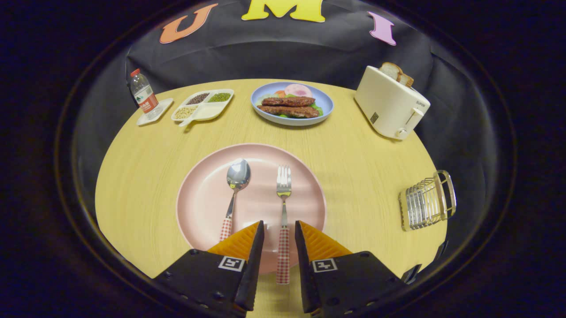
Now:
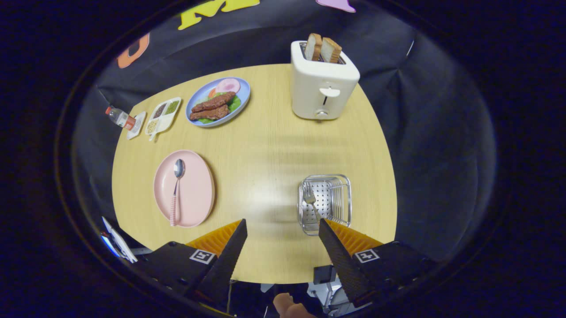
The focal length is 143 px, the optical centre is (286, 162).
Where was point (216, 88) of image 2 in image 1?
[285, 89]
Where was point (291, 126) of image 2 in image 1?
[375, 142]
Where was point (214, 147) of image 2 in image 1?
[300, 149]
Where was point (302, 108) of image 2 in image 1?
[389, 126]
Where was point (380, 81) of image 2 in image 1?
hidden
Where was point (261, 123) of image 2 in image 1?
[350, 135]
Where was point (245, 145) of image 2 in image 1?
[342, 154]
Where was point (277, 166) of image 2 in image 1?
[379, 180]
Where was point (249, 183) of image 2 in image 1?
[358, 199]
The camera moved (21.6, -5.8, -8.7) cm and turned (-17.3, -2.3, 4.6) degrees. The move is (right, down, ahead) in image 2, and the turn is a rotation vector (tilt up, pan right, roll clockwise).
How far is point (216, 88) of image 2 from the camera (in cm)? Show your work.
Same point in image 1: (285, 89)
Lens distortion: too large to triangulate
Depth by eye ~ 36.1 cm
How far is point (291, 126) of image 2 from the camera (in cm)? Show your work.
Same point in image 1: (375, 142)
Lens distortion: too large to triangulate
Depth by eye ~ 35.3 cm
